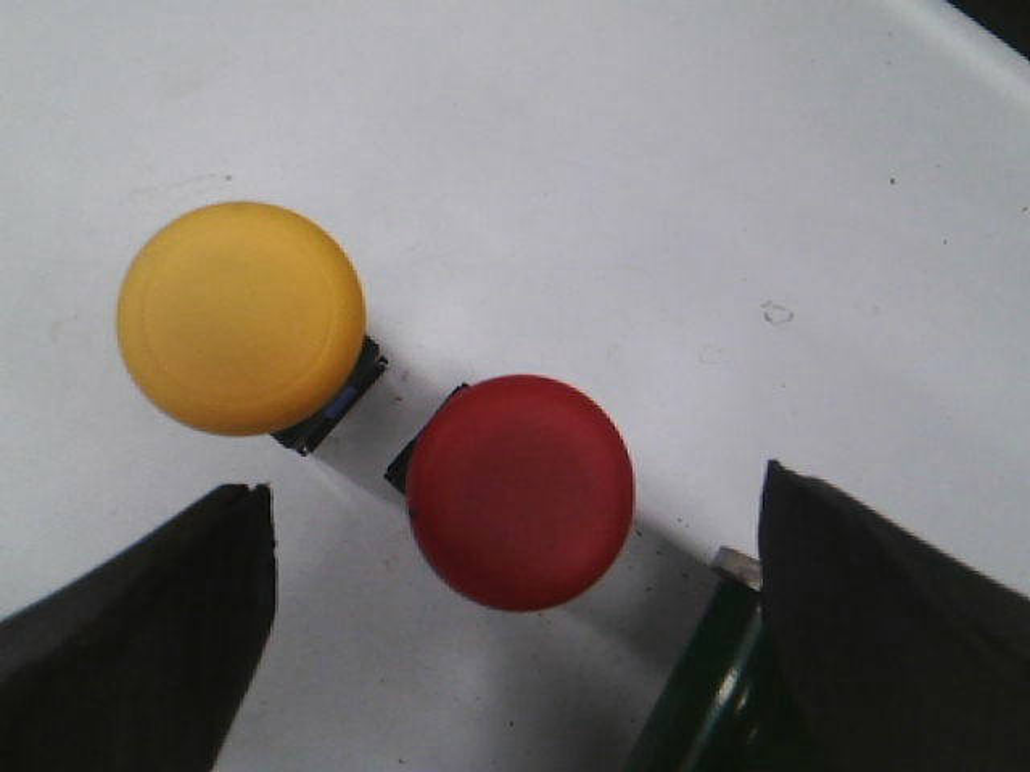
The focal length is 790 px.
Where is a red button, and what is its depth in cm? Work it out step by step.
Position in the image: (520, 473)
Edges: (506, 376), (535, 608)
Span in the image = sqrt((535 - 506)^2 + (608 - 376)^2) = 234 px
Physical span: about 3.8 cm
Distance = focal length * physical span / span in the image = 790 * 3.8 / 234 = 12.8 cm
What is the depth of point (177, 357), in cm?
12.5
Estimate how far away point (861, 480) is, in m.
0.22
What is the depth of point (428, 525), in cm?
12.9
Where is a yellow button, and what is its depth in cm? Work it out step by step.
Position in the image: (242, 306)
Edges: (118, 318), (364, 318)
Span in the image = 364 - 118 = 246 px
Physical span: about 3.8 cm
Distance = focal length * physical span / span in the image = 790 * 3.8 / 246 = 12.2 cm
